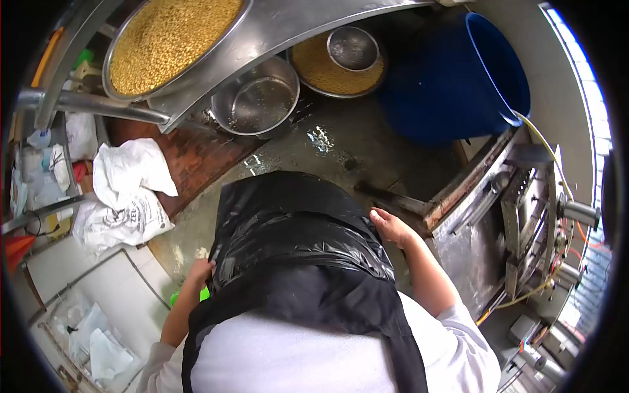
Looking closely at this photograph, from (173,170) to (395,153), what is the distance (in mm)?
1555

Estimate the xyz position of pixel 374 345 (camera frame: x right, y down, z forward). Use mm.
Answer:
(58, 132, 142)

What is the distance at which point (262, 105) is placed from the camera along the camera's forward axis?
1092 mm

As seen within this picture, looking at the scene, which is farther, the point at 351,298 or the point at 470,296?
the point at 470,296

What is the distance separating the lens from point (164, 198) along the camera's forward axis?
3.746ft

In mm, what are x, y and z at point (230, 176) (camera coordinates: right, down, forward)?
(-546, -160, 1301)

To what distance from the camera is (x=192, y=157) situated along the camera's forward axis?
1115 millimetres

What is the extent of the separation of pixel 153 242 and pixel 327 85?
1811 mm

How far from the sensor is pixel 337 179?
1.339 metres

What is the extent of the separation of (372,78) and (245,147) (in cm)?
86.1

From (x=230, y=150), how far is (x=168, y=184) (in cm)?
50.2

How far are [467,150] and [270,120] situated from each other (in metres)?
1.472

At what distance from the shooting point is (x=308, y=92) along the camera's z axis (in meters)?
1.276

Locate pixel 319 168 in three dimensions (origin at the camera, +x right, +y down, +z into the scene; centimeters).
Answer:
(6.1, -21.0, 133.5)

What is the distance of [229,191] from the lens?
2.843ft

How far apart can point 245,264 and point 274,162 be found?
1051mm

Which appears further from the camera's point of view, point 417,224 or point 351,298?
point 417,224

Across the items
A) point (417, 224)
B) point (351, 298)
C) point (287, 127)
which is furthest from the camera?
point (287, 127)

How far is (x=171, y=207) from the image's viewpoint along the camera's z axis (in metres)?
1.178

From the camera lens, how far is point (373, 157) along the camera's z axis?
1.352 m

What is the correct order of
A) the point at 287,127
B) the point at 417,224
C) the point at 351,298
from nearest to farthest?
the point at 351,298
the point at 417,224
the point at 287,127

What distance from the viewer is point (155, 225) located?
1.090m
